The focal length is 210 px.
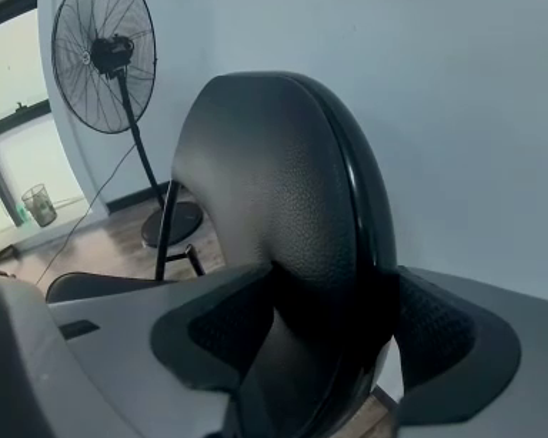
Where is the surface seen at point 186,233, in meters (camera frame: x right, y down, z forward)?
(-0.523, 0.095, 1.328)

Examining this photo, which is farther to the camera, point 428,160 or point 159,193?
point 159,193

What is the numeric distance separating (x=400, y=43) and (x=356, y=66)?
0.06 meters

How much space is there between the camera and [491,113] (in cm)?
8.6

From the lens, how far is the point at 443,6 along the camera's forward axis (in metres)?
0.07

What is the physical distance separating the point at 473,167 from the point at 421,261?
0.13 m

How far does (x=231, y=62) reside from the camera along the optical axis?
535 mm

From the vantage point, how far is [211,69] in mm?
823

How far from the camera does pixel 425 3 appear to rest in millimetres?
82

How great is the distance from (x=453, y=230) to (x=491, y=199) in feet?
0.17

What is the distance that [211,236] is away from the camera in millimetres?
1314

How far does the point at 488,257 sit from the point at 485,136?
4.28 inches

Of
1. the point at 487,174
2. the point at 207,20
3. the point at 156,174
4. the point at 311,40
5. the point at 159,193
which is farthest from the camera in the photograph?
the point at 156,174

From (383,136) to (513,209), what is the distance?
13.8cm

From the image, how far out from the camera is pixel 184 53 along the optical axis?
1214 mm

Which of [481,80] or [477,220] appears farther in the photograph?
[477,220]

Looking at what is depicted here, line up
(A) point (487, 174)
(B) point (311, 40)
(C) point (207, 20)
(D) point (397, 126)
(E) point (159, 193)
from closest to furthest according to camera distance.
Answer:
(A) point (487, 174), (D) point (397, 126), (B) point (311, 40), (C) point (207, 20), (E) point (159, 193)

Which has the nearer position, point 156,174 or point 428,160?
point 428,160

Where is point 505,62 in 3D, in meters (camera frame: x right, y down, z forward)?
(0.141, -0.092, 0.060)

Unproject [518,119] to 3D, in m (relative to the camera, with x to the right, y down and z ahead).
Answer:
(0.154, -0.055, 0.071)

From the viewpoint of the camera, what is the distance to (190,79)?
1.33 metres

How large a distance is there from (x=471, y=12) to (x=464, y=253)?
205 millimetres

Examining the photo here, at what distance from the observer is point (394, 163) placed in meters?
0.19
